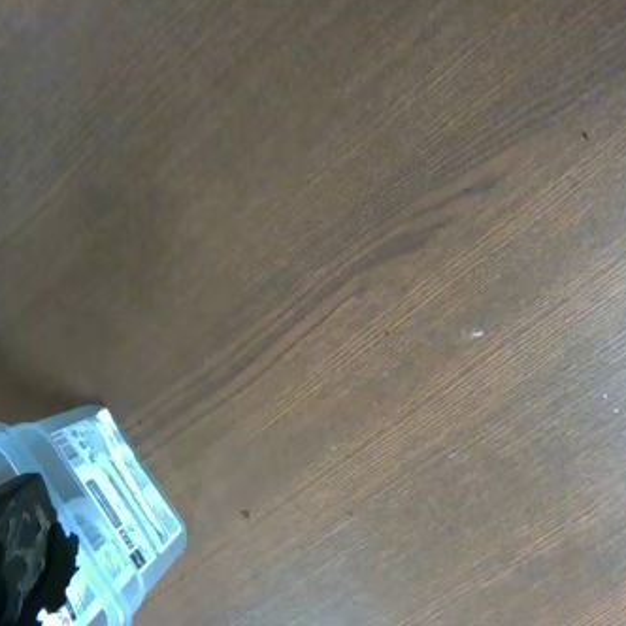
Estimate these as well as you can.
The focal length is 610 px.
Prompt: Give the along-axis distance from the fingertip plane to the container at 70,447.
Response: 199 millimetres

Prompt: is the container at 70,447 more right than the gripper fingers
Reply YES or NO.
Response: NO

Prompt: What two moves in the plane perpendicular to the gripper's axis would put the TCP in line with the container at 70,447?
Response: left 156 millimetres / down 153 millimetres

